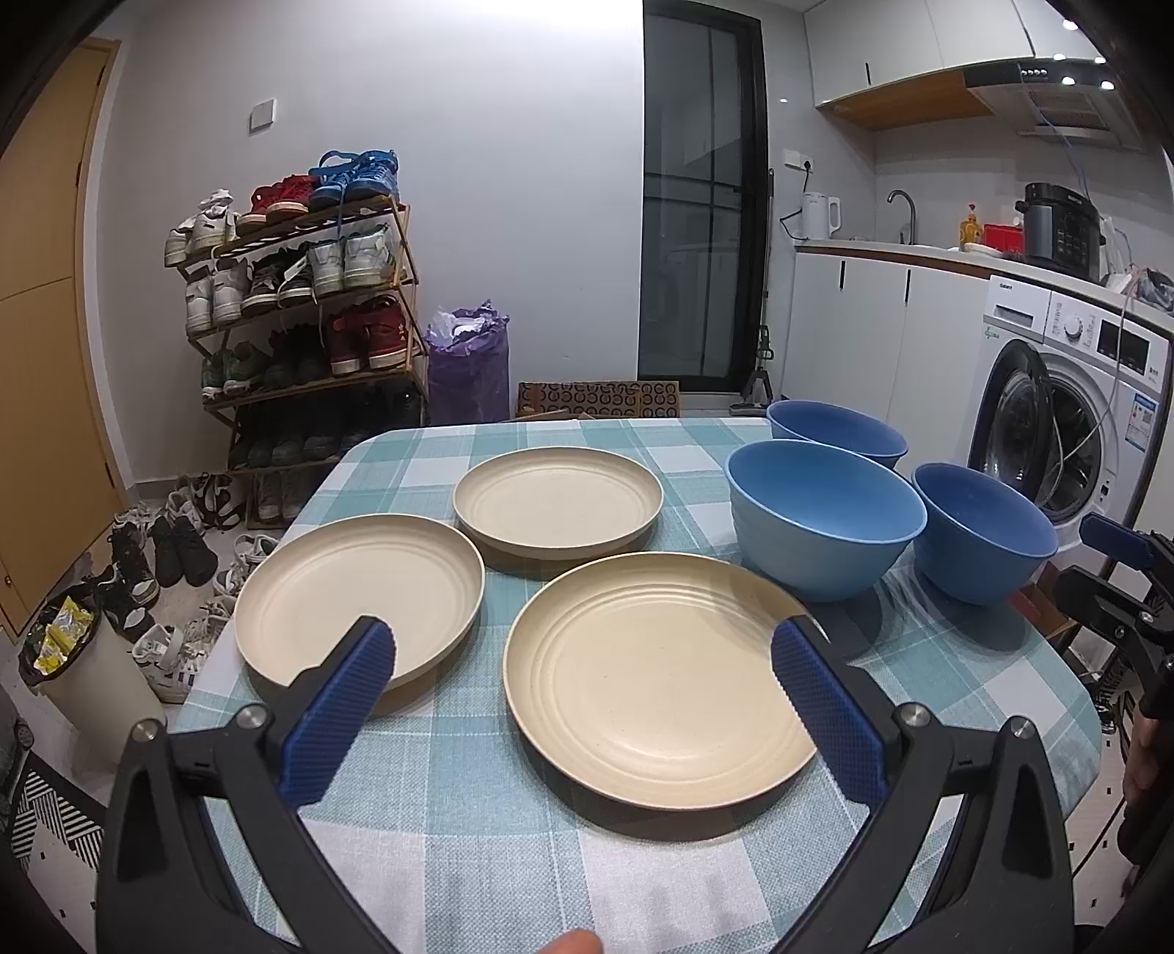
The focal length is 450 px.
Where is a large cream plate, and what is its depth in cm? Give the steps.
Location: (536, 501)
Opposite edges: (453, 503), (662, 503)
Size in the image = 662 − 453 = 209 px
Real size ≈ 19.5 cm
Distance = focal length × real size / size in the image = 450 × 19.5 / 209 = 42.0 cm
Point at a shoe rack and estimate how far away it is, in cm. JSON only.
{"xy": [413, 369], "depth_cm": 105.0}
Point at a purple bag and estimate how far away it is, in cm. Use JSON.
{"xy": [467, 343], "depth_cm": 92.3}
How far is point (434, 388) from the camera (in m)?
1.006
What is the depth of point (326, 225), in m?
0.951
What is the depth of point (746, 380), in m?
2.073
